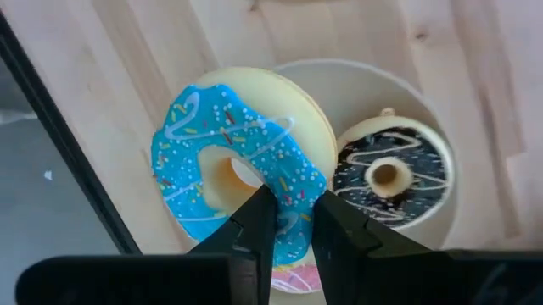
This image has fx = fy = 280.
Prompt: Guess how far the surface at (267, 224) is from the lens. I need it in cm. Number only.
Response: 7.3

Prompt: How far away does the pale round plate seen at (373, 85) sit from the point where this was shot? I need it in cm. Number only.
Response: 18.1

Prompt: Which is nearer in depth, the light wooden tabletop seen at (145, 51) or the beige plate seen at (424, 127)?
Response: beige plate

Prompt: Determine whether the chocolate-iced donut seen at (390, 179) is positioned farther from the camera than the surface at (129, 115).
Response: No.

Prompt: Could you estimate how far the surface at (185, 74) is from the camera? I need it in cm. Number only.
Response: 21.3

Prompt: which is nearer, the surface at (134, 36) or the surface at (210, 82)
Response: surface at (210, 82)

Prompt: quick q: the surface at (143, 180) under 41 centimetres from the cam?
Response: Yes.

